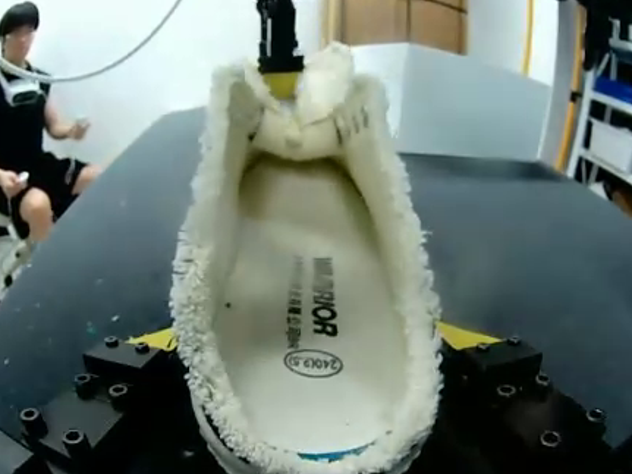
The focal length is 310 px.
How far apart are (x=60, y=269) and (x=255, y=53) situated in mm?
1477

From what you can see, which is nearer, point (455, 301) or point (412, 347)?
point (412, 347)

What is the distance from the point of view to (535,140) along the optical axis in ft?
1.344

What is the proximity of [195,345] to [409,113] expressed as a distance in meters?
0.369

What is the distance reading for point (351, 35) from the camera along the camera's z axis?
1.225 metres

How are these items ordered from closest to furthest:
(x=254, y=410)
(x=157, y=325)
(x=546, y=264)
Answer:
1. (x=254, y=410)
2. (x=157, y=325)
3. (x=546, y=264)

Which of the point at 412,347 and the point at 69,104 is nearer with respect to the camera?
the point at 412,347

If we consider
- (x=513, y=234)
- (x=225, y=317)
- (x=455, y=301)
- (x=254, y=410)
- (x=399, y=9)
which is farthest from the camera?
(x=399, y=9)

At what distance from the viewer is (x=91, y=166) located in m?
1.062

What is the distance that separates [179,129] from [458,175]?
1.389 ft

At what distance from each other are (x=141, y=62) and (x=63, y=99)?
547 millimetres

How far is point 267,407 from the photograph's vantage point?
0.229 ft

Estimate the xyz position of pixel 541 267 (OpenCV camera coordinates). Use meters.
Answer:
(0.160, 0.025, 0.178)

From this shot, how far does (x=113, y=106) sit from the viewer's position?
128.5cm

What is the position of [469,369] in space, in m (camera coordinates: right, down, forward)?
(0.041, 0.036, 0.070)

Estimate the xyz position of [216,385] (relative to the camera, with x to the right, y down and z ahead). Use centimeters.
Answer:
(-2.4, 3.6, 6.5)

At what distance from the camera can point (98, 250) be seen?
0.556 feet

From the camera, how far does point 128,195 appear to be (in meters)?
0.240

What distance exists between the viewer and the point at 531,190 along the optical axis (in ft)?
1.025

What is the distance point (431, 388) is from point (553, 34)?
2.360 metres

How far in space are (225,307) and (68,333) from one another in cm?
9.4

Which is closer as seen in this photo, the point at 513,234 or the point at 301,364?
the point at 301,364

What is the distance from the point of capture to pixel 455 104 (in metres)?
0.356
